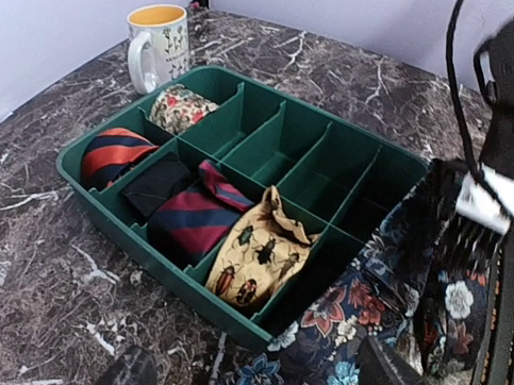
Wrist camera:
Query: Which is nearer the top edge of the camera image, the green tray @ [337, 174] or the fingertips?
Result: the green tray @ [337, 174]
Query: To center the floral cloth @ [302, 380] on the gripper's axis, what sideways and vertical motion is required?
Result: 30 mm right, 113 mm down
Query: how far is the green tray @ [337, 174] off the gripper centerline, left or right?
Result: 96 mm right
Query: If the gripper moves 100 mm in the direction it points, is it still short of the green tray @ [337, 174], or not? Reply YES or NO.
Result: YES
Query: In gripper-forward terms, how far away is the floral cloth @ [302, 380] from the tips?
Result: 66 mm
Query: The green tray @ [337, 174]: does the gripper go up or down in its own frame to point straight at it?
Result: down
